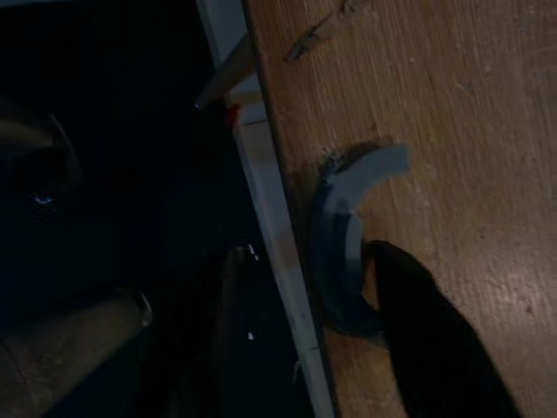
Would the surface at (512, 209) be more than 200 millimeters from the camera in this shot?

nope

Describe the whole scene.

A curved, C-shaped piece lies near the edge of a worn wooden surface, with dark, blurry gripper fingers reaching in from the bottom. A pale strip runs along the edge of the wood. Beyond it is a very dark area with a few indistinct objects.

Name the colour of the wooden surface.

Brown

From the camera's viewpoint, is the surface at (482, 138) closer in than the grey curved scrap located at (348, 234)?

nope

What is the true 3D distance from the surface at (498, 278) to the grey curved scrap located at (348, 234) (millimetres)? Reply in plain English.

I get 74 millimeters.

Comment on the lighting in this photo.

Dim, with very dark areas on the left

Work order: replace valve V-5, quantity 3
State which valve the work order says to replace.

The work order says to replace valve V-5.

